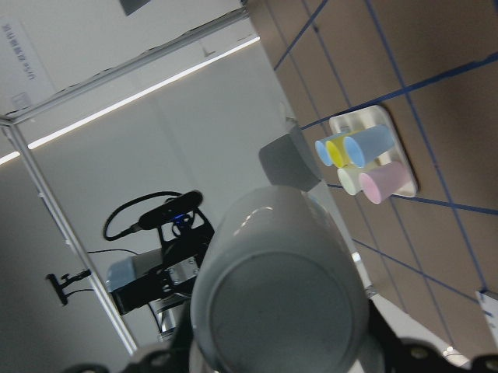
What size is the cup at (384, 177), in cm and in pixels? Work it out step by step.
Physical span ≈ 9.8 cm
Edges: (364, 192), (402, 165)
Span in the image = √((402 - 364)² + (192 - 165)²) = 47 px
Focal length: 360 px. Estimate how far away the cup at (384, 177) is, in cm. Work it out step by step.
Depth = focal length × physical span / span in the image = 360 × 9.8 / 47 = 75.1 cm
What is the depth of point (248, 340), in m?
0.14
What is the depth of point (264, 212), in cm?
15.6
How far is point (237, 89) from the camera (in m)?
2.42
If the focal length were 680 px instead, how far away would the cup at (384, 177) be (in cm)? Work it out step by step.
Depth = focal length × physical span / span in the image = 680 × 9.8 / 47 = 141.8 cm
